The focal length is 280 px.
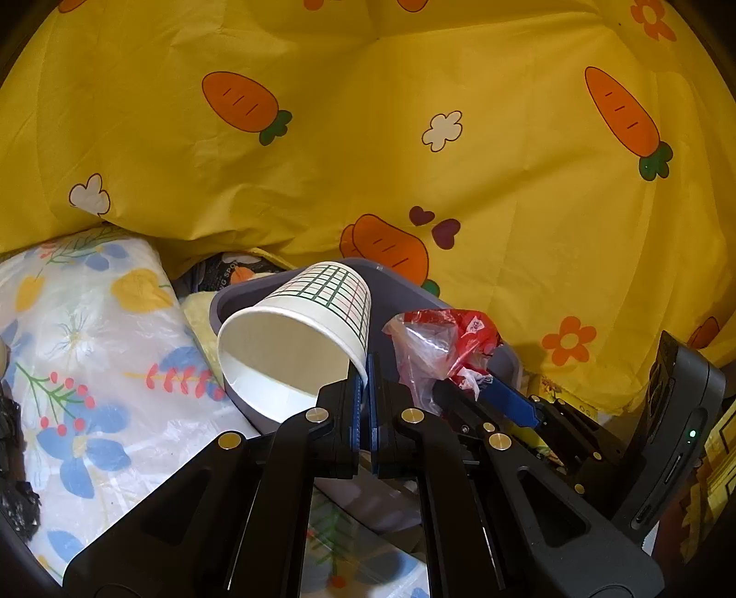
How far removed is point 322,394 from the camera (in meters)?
0.092

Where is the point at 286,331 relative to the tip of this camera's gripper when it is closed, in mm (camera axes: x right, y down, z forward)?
(-41, -14, 12)

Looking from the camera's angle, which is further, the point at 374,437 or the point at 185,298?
the point at 185,298

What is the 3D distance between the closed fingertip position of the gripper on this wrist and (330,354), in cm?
2.0

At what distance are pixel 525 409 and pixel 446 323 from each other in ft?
0.257

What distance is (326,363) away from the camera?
141mm

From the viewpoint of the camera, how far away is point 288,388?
0.140 meters

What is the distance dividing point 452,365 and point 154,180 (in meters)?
0.411

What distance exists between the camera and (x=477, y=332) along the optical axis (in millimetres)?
165

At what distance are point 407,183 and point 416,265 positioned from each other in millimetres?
135

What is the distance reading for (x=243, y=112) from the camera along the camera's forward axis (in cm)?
32.5

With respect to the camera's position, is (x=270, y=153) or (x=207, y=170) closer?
(x=207, y=170)

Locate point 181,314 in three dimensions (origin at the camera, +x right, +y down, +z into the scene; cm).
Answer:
(-19.4, 2.3, 25.2)

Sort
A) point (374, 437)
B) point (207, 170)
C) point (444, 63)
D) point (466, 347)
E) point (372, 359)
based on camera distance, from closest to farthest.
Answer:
point (374, 437), point (372, 359), point (466, 347), point (444, 63), point (207, 170)

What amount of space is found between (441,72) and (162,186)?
431mm

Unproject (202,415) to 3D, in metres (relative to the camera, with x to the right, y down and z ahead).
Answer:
(-0.127, 0.096, 0.178)

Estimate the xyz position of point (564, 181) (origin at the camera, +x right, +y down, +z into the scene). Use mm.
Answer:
(257, -144, 270)

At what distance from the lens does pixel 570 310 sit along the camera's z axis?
31.5 centimetres

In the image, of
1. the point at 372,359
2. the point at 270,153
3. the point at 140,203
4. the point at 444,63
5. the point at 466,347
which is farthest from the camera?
the point at 270,153

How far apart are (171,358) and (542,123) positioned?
48.9 centimetres

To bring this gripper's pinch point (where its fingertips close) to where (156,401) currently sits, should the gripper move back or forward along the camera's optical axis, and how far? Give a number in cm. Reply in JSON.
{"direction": "forward", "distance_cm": 3.7}

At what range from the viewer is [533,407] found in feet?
0.463

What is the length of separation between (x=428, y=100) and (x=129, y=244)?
1.517 ft

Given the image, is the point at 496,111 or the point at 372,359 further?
the point at 496,111

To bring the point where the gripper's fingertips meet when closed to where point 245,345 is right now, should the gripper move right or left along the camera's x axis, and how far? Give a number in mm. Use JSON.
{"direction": "left", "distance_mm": 59}

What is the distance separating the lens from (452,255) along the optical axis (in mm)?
407

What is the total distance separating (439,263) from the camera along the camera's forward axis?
424mm
